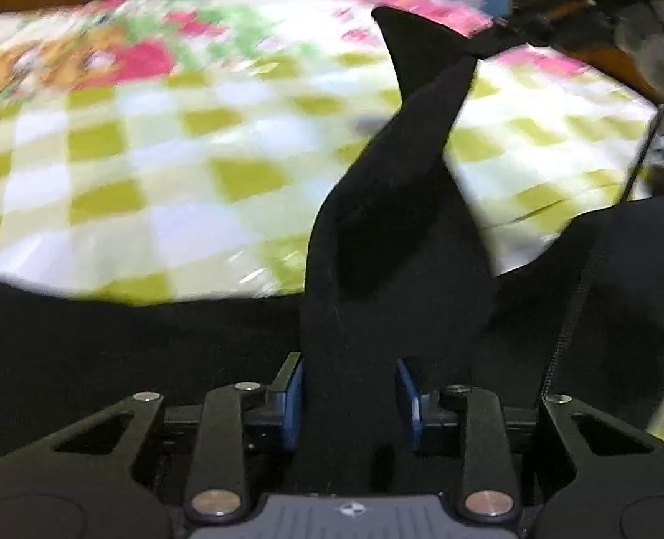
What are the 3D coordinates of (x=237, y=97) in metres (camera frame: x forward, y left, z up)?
(0.452, 0.099, 0.178)

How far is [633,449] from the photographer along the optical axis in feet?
0.235

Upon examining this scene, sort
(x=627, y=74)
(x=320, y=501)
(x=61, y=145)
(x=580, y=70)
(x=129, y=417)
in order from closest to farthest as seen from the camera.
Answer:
(x=320, y=501)
(x=129, y=417)
(x=61, y=145)
(x=580, y=70)
(x=627, y=74)

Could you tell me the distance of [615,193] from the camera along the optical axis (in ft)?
1.329

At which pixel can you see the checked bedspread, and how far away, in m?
[130,173], 0.329 m

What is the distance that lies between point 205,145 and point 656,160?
1.539 ft

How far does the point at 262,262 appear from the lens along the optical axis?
26.7 centimetres

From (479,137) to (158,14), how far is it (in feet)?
2.184

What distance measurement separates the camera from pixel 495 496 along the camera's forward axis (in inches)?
2.39

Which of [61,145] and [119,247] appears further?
[61,145]

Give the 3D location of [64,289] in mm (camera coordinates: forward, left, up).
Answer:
(227, 149, -12)

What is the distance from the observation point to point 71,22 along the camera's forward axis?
0.728 m

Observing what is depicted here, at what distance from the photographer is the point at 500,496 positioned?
6.1cm

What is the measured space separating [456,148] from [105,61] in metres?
0.465

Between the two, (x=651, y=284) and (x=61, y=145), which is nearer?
(x=651, y=284)

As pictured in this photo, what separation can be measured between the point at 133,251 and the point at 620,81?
158.2cm

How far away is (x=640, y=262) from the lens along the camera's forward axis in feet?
1.016

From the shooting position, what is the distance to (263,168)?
0.349 m
